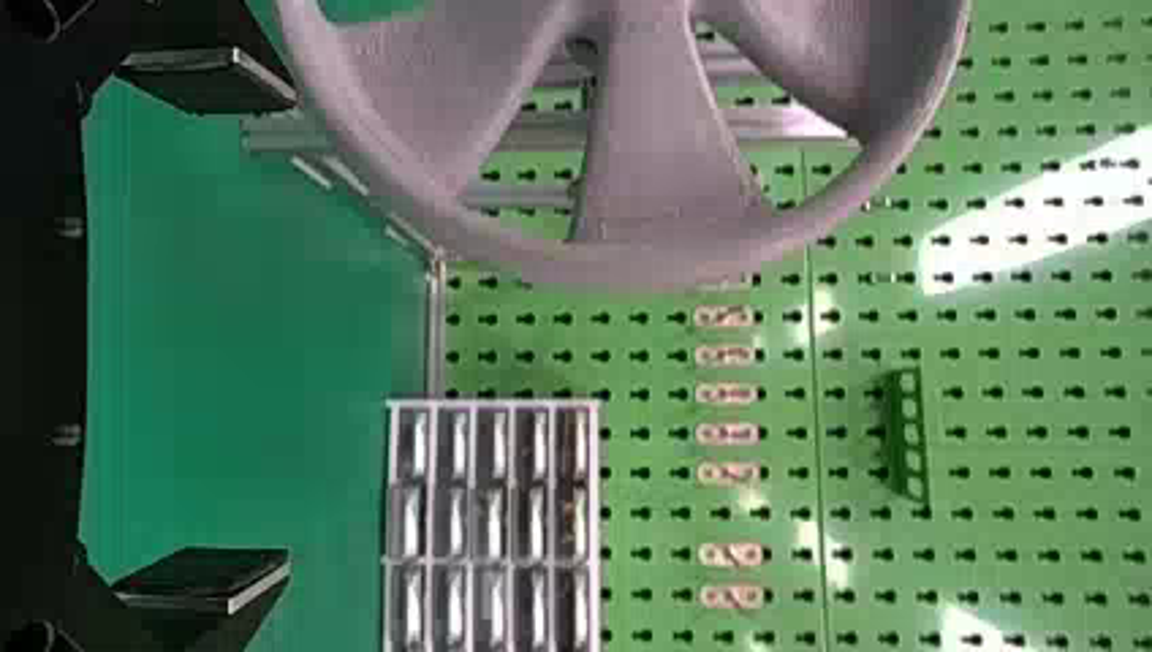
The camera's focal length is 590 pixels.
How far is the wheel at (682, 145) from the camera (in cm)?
22.8
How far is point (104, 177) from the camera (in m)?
0.282
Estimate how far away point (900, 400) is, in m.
0.713
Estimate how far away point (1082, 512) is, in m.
0.723
